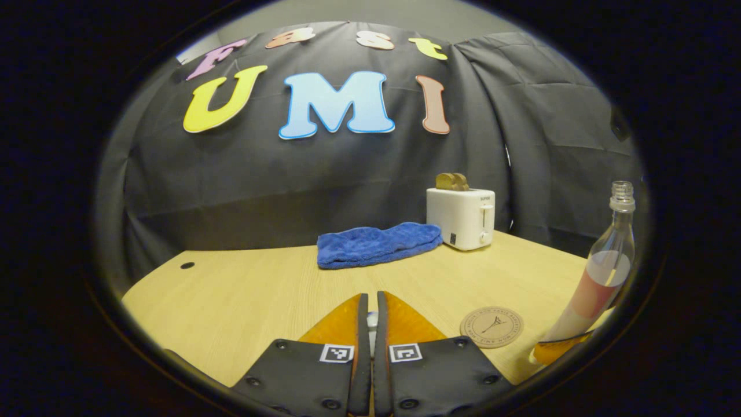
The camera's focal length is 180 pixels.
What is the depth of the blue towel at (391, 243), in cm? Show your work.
Real size ≈ 32.7 cm
Endpoints: (318, 251), (441, 238)
Apparent size = sqrt((441 - 318)^2 + (251 - 238)^2) = 124 px
Depth = focal length * real size / apparent size = 180 * 32.7 / 124 = 47.5 cm
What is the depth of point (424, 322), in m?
0.088
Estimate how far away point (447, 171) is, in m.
0.643
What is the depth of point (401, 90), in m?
0.533
